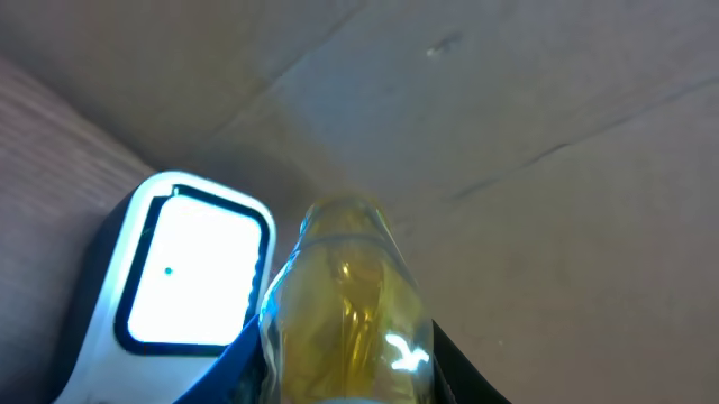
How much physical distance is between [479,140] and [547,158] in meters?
0.047

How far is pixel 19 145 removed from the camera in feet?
0.734

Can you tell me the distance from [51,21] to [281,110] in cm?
15.9

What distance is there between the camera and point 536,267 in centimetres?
29.9

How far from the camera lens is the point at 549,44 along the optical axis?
0.646 ft

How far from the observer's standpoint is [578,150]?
9.11 inches

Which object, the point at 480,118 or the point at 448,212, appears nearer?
the point at 480,118

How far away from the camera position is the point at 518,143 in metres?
0.235

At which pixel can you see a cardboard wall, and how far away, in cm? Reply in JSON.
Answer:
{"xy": [507, 135], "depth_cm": 23.3}

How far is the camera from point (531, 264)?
0.297m

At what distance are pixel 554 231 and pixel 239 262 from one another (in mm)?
227

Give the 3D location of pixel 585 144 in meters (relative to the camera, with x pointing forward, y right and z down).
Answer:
(0.228, 0.146, -0.035)

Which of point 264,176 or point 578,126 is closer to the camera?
point 578,126

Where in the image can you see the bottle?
(347,291)

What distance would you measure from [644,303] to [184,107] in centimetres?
40.2

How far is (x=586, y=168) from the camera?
23.8 centimetres

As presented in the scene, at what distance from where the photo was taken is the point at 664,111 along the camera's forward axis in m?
0.209

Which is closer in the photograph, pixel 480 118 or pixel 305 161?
pixel 480 118

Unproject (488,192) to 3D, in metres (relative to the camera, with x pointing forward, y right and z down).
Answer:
(0.261, 0.095, -0.005)
